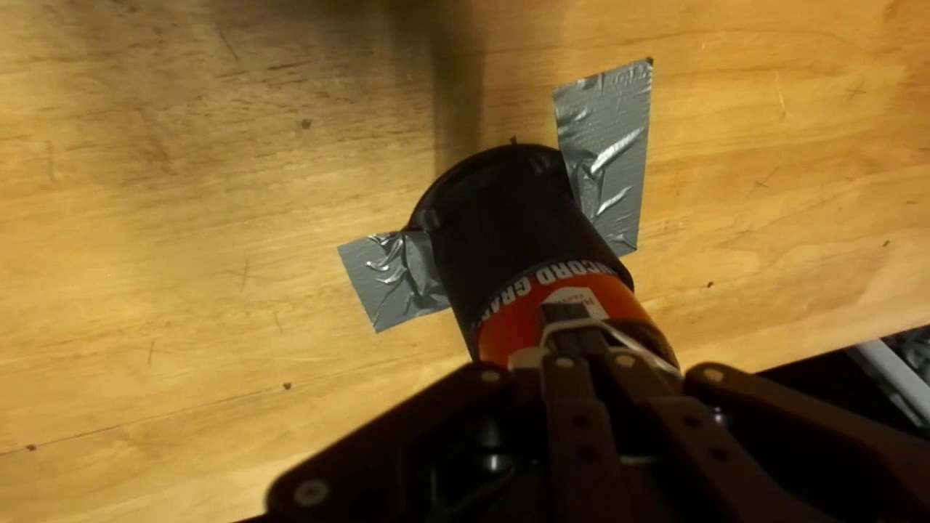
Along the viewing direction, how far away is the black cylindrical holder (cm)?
23.8 centimetres
